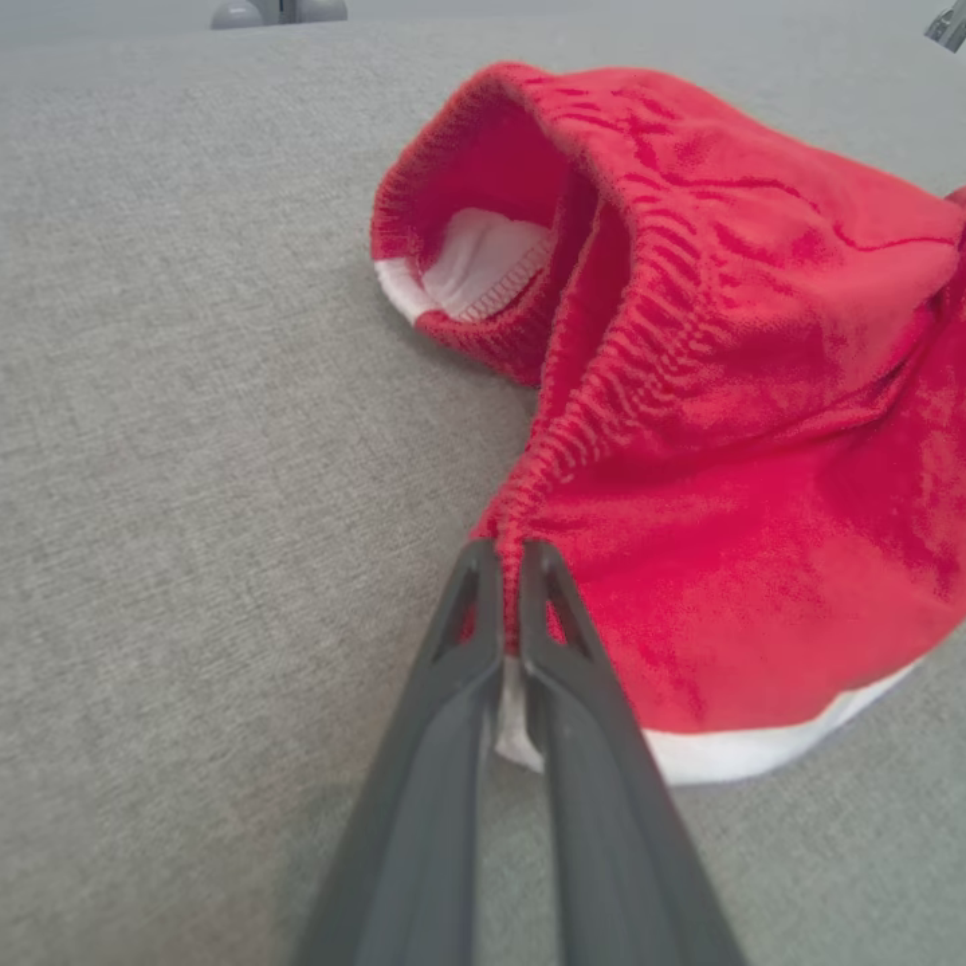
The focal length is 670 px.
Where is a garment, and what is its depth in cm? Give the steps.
Location: (807, 443)
Endpoints: (778, 763), (824, 150)
Apparent span = √((824 - 778)² + (763 - 150)²) = 615 px
Real span ≈ 13.3 cm
Depth = focal length · real span / apparent span = 670 · 13.3 / 615 = 14.5 cm
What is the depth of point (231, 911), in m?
0.106
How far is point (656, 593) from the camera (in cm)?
13.8
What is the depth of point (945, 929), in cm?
14.3
